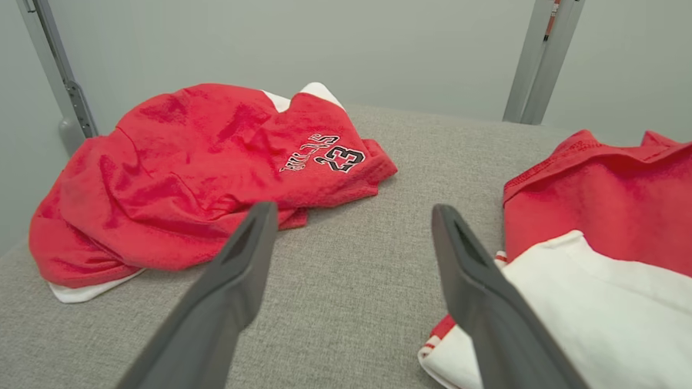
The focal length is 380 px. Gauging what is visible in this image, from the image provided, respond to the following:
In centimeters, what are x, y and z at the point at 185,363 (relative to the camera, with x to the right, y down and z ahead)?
(-2.8, 3.0, 6.5)

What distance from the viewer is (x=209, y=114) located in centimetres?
35.4

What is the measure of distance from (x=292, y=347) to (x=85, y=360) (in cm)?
10.8

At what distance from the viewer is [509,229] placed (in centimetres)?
24.1

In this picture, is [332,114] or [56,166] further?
[56,166]

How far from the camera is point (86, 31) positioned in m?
0.762

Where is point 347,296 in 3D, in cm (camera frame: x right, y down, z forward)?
(0.1, 6.0, 21.8)

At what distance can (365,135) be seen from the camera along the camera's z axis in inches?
14.95

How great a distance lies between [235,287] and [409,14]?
2.231 feet

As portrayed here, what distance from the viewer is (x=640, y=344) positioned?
14.5 cm

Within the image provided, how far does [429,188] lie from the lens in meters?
0.302

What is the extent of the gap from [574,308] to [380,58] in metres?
0.623

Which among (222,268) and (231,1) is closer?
(222,268)

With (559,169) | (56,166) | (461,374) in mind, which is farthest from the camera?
(56,166)

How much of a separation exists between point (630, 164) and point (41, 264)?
36.1 cm

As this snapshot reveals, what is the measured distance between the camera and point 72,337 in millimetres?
197

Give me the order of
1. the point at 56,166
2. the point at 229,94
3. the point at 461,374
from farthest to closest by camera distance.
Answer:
the point at 56,166
the point at 229,94
the point at 461,374

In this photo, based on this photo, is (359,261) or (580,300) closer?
(580,300)

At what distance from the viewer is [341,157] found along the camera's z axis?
292 mm

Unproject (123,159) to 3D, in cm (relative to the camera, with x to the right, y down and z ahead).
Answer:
(-15.6, -2.5, 26.0)

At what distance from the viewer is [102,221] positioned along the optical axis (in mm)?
222

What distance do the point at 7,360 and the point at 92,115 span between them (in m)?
0.855

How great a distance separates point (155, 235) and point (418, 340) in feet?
0.549
